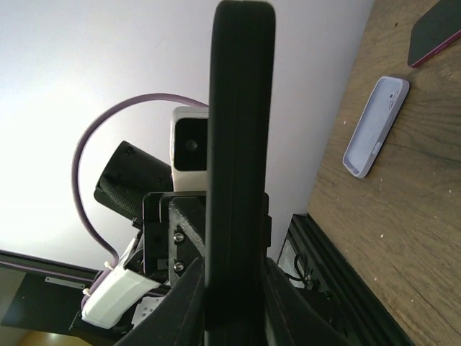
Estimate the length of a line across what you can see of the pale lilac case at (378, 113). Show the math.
Actual span: about 15.4 cm
Endpoints: (350, 173), (396, 78)
Apparent span = sqrt((396 - 350)^2 + (173 - 78)^2) = 106 px
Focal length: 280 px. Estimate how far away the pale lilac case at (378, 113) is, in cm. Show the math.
Depth = focal length * actual span / apparent span = 280 * 15.4 / 106 = 40.7 cm
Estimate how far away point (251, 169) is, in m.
0.066
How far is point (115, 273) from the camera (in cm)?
37.2
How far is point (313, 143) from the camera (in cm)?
67.5
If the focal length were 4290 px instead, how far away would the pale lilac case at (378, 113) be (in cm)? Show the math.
Depth = focal length * actual span / apparent span = 4290 * 15.4 / 106 = 623.3 cm
